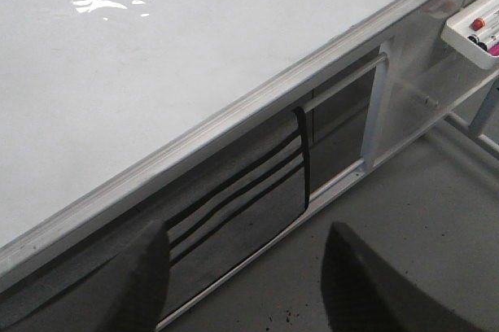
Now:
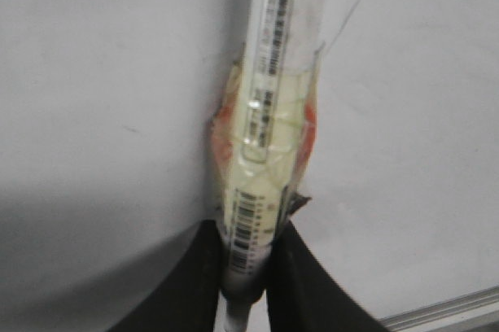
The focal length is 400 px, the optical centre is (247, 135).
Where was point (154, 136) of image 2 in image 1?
[63, 48]
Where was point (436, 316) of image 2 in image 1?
[255, 99]
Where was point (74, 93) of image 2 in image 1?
[25, 40]
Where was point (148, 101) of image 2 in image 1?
[53, 34]
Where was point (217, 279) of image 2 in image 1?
on the gripper
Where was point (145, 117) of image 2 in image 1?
[55, 41]
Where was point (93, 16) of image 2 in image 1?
[19, 9]
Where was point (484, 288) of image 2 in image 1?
[274, 77]
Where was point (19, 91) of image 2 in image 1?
[6, 46]
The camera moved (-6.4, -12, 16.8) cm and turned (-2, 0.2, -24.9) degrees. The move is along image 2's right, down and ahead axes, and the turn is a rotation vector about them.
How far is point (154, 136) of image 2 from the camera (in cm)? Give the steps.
Same point in image 1: (63, 48)
Lens distortion: small
With the camera's turn undone = (63, 48) rotated by (2, -0.2, 24.9) degrees = (117, -37)
Parallax in y = -37 - 136 = -173 px
Pixels from centre = -37 - 135 = -172 px
Depth = (focal length * move down - pixels from centre * move ahead) / parallax = (400 * (-12) - (-172) * 16.8) / (-173) = (-4800 - (-2889.6)) / (-173) = -1910.4 / (-173) = 11.0 cm
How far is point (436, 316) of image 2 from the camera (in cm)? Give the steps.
Same point in image 1: (255, 99)
Lens distortion: small
With the camera's turn undone = (255, 99) rotated by (2, -0.2, 24.9) degrees = (271, 92)
Parallax in y = 92 - 316 = -224 px
Pixels from centre = 92 - 135 = -43 px
Depth = (focal length * move down - pixels from centre * move ahead) / parallax = (400 * (-12) - (-43) * 16.8) / (-224) = (-4800 - (-722.4)) / (-224) = -4077.6 / (-224) = 18.2 cm
